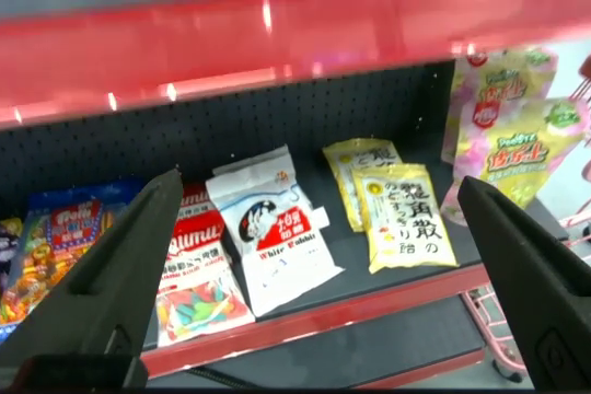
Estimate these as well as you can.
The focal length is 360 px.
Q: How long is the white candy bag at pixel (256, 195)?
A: ~213 millimeters.
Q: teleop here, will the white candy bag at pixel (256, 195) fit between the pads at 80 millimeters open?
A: No.
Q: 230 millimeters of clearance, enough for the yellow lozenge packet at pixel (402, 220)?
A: Yes.
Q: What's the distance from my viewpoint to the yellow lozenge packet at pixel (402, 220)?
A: ~551 millimeters.
